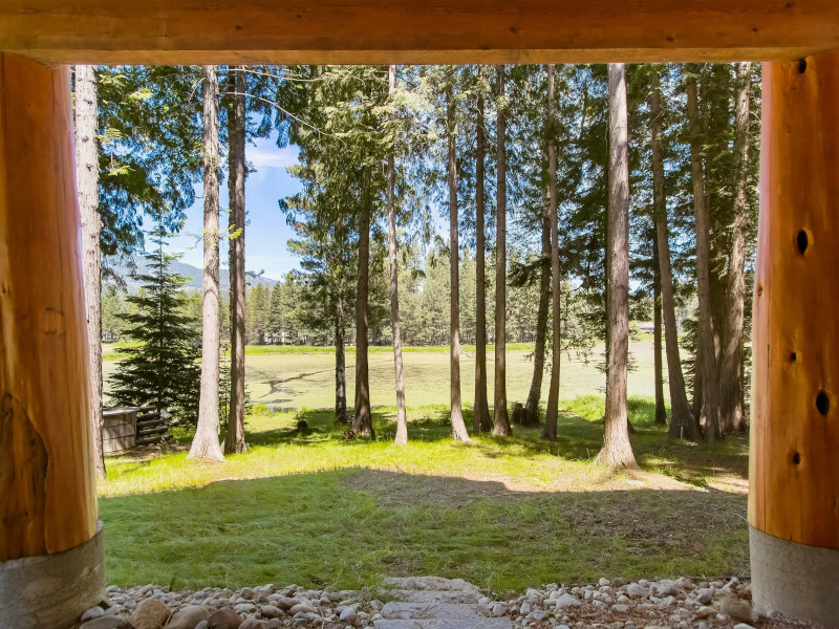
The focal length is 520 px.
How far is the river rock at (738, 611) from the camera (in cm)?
246.1
